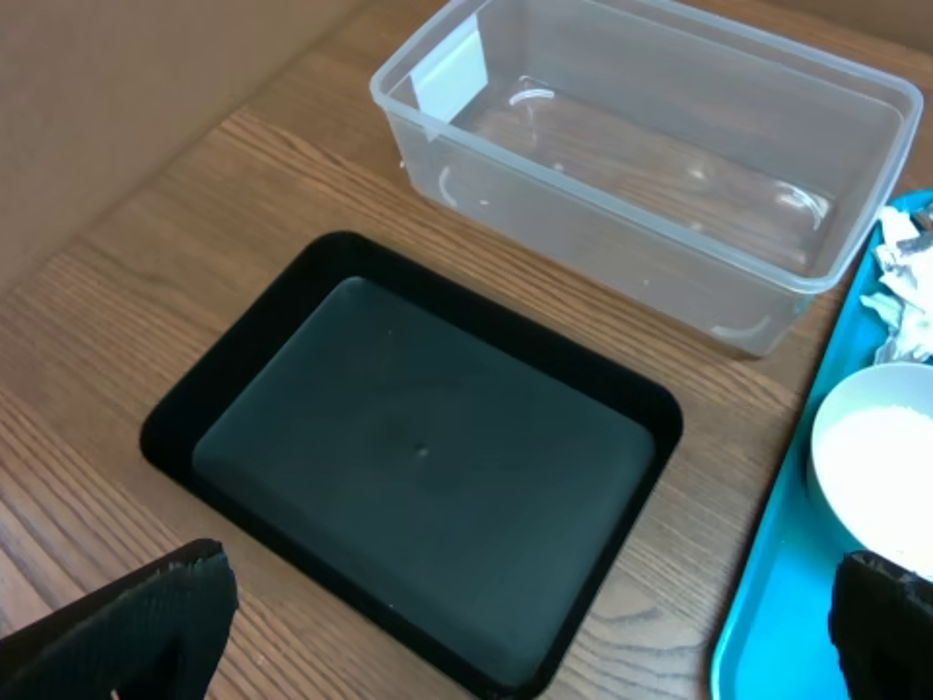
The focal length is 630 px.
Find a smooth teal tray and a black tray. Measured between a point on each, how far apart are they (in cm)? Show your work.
Smooth teal tray: pixel (776, 662), depth ≈ 32.5 cm
Black tray: pixel (430, 448), depth ≈ 39.0 cm
Difference across the image ≈ 21.5 cm
Depth difference = 39.0 − 32.5 = 6.5 cm
Straight-line distance = √(difference across the image² + depth difference²) = √(21.5² + 6.5²) = 22.5 cm
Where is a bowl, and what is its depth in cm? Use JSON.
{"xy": [918, 387], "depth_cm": 36.0}
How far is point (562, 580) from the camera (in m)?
0.350
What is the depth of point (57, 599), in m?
0.357
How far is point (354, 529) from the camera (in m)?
0.368
